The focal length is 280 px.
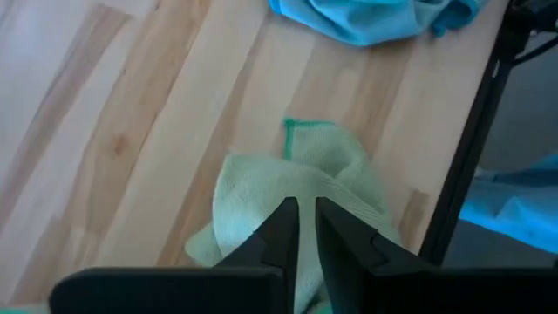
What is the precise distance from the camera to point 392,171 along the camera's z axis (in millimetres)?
232

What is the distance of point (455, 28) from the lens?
236 millimetres

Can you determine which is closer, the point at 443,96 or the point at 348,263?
the point at 348,263

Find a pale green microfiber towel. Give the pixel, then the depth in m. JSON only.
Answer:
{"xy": [262, 187], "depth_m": 0.206}

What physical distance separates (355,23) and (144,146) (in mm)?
190

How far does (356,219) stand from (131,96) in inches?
8.15

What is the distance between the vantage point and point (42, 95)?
216mm

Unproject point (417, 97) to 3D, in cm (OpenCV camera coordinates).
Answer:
(11.4, -5.3, 23.6)

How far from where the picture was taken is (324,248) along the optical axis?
8.9cm

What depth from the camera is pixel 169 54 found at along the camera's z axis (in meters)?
0.22

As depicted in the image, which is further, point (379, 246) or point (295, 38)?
point (295, 38)

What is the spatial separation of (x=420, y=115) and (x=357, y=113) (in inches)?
2.15

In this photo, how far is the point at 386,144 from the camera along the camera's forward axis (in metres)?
0.23

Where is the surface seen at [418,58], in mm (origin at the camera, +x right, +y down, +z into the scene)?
(116, -86, 237)

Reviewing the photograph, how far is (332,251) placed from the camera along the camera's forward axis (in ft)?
0.26

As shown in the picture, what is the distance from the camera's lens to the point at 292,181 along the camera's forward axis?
0.20m

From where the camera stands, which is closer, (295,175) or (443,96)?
(295,175)

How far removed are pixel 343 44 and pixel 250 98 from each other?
0.09 m
